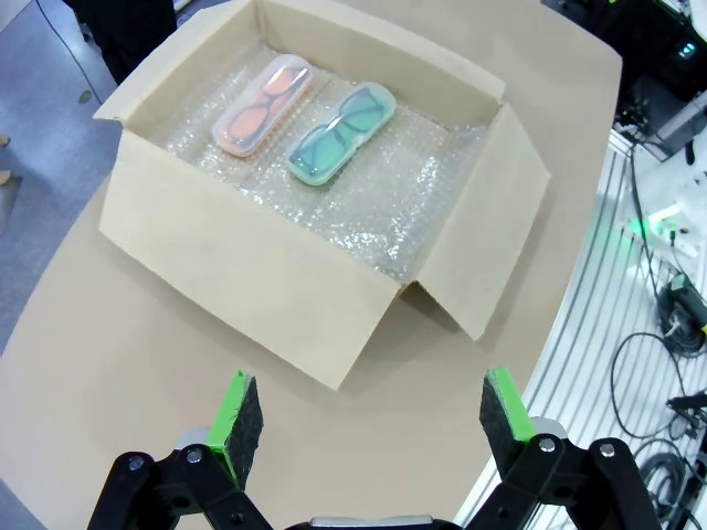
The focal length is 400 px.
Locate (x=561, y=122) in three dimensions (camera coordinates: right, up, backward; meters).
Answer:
(0.323, 0.230, -0.533)

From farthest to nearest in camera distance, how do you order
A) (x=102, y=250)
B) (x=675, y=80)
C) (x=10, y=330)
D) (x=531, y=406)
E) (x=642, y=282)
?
(x=675, y=80) > (x=10, y=330) > (x=642, y=282) > (x=531, y=406) > (x=102, y=250)

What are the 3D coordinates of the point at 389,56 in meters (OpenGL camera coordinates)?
(0.044, 0.262, -0.442)

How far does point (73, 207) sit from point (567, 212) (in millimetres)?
1767

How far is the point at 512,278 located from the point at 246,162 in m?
0.35

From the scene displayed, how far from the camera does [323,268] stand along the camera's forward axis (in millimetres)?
354

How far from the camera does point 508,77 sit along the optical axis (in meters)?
0.55

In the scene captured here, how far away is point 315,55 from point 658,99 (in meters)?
2.37

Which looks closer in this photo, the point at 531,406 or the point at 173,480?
the point at 173,480

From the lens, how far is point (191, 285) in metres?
0.40

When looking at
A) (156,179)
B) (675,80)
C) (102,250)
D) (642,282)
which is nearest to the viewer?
(156,179)

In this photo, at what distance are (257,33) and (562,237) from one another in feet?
1.66

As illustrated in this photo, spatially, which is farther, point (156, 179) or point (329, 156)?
point (329, 156)

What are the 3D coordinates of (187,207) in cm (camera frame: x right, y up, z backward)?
(-16.5, 6.4, -37.3)

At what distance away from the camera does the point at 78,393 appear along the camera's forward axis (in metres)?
0.39

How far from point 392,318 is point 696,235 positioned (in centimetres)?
70.4

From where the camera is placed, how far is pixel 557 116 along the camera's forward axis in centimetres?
53.5

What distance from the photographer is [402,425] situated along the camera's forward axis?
1.340ft

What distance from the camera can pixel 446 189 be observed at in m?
0.43

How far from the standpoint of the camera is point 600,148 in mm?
528

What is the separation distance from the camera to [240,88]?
0.49m

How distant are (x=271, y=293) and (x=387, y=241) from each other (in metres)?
0.15

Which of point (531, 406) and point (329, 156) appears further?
point (531, 406)
